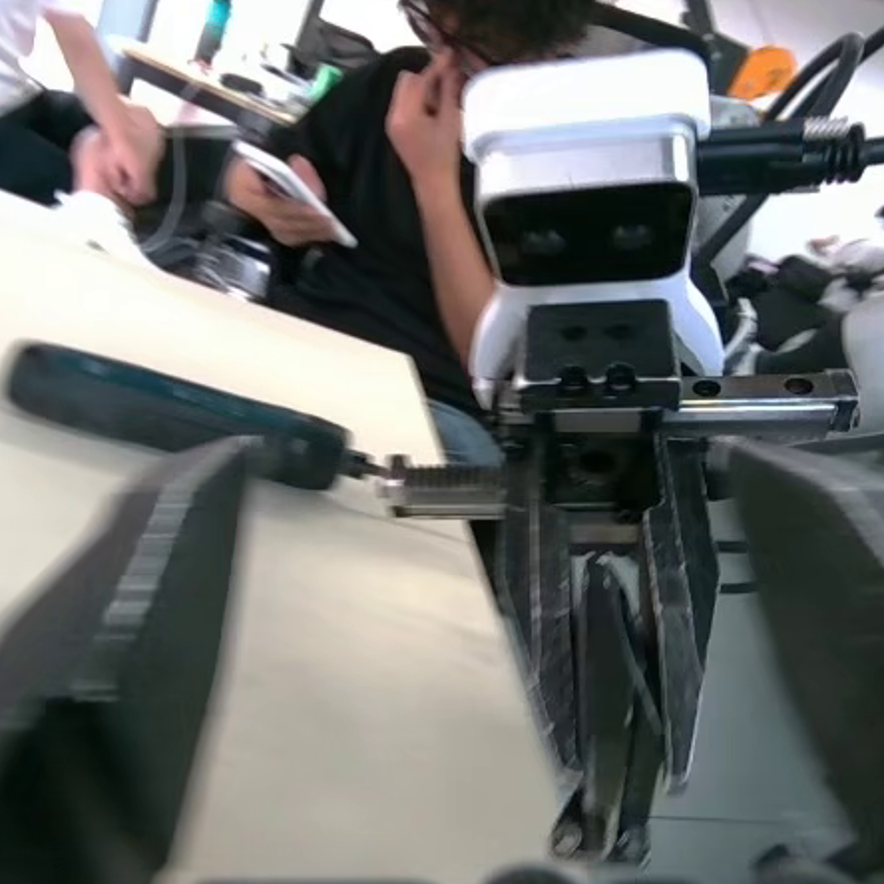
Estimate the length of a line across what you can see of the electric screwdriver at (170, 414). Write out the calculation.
Physical span ≈ 16.8 cm
Opposite edges: (9, 369), (346, 465)
Span in pixels = √((346 - 9)² + (465 - 369)²) = 350 px
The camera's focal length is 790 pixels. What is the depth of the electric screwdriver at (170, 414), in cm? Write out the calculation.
Distance = focal length × physical span / span in pixels = 790 × 16.8 / 350 = 37.9 cm
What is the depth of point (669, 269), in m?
0.17
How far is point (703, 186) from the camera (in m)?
0.17
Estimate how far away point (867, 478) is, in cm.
8.0
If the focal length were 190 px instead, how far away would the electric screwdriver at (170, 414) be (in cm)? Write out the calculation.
Distance = focal length × physical span / span in pixels = 190 × 16.8 / 350 = 9.1 cm
